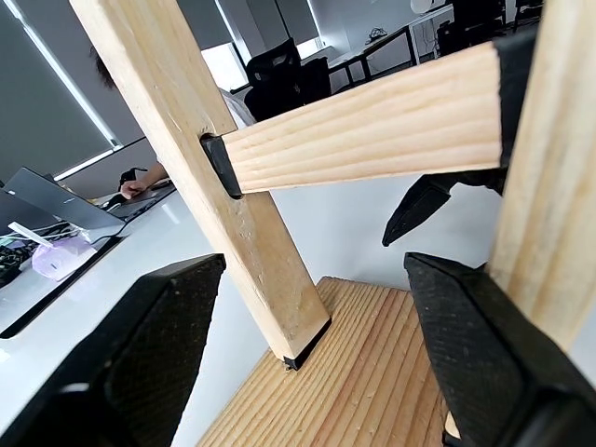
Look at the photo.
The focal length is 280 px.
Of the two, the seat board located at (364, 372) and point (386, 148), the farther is the seat board located at (364, 372).
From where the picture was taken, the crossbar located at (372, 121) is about 77 millimeters away.
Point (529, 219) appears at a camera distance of 63 millimeters.
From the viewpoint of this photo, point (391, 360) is 141 millimeters away.
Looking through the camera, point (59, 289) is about 509 millimeters away.
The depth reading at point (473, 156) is 67 millimeters.
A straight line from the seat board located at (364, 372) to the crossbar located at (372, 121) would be 117 millimeters long.
